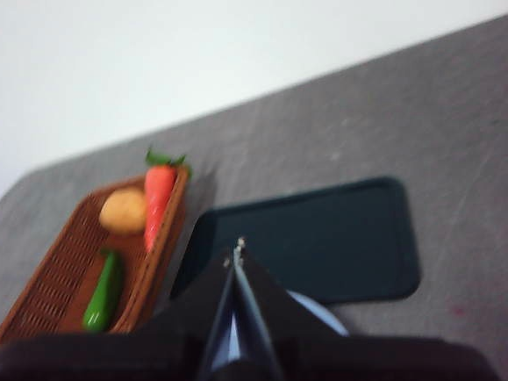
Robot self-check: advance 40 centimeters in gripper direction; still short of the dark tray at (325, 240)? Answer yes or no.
no
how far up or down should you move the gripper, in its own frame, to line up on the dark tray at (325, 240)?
13.7 centimeters down
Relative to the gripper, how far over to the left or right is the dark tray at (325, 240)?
9.7 centimeters right
